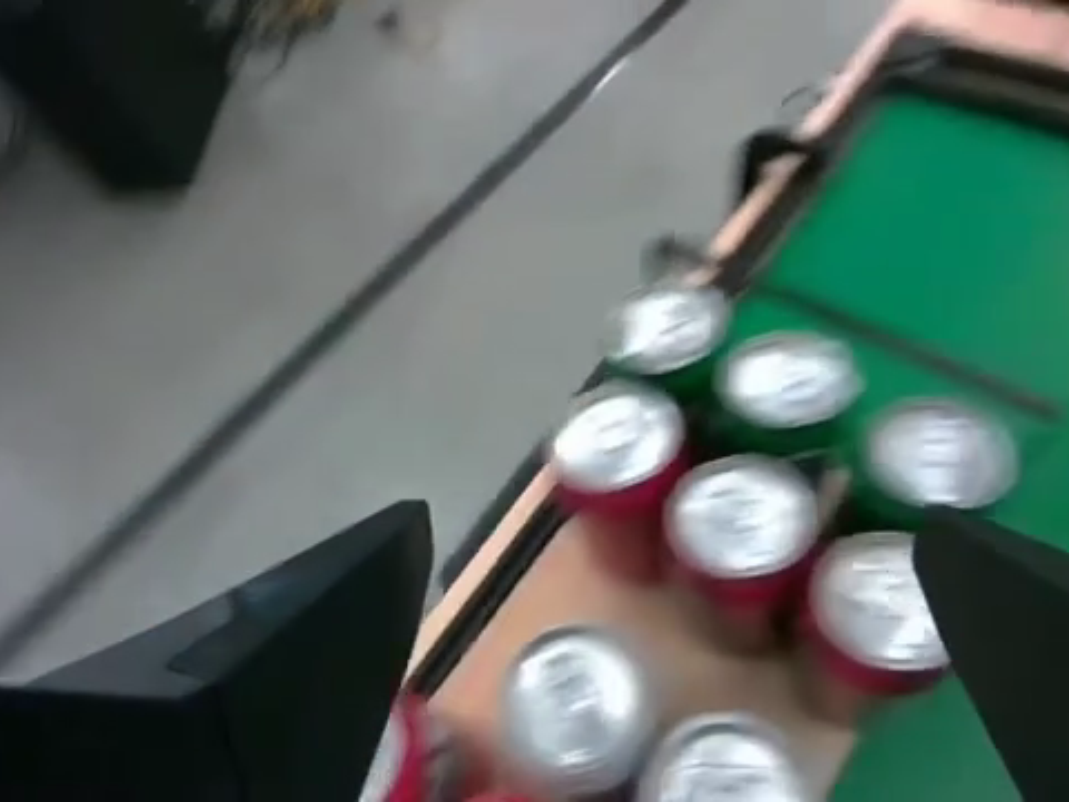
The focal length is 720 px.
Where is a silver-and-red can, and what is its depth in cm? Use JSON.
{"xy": [744, 515], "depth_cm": 29.5}
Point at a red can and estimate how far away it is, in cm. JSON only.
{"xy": [874, 656], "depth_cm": 26.3}
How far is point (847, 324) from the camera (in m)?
0.536
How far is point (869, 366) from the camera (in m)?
0.515
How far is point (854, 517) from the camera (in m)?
0.318
